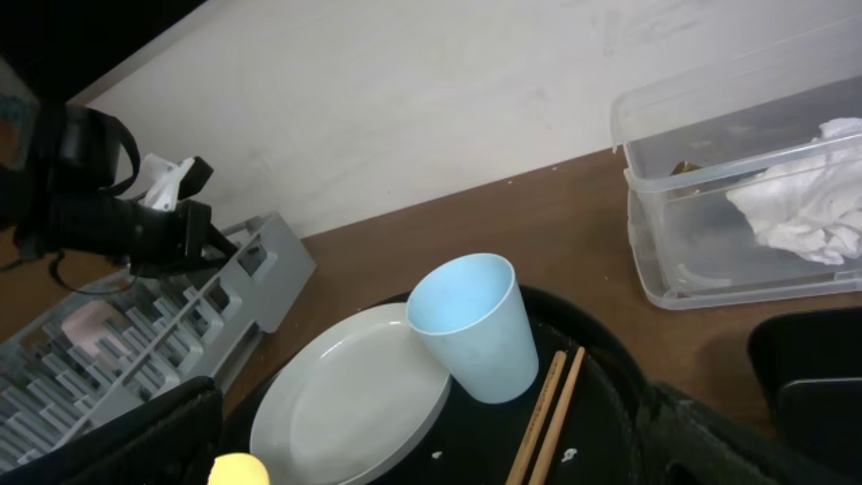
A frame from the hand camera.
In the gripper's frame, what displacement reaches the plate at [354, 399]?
Left by 63 mm, down by 207 mm, forward by 211 mm.

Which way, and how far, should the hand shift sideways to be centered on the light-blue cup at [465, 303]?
Right by 27 mm.

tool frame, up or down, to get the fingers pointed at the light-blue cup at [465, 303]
Down.

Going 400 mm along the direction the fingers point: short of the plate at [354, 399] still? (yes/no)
No.

